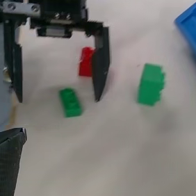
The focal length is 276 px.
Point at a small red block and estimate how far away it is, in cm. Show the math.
Location: (87, 62)
Edges: (84, 75), (87, 47)
Apparent size = sqrt((87 - 84)^2 + (75 - 47)^2) = 28 px
Actual size: about 3.3 cm
Depth = focal length * actual size / apparent size = 276 * 3.3 / 28 = 32.5 cm
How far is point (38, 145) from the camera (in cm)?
23.0
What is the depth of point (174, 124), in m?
0.270
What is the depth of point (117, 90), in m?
0.299
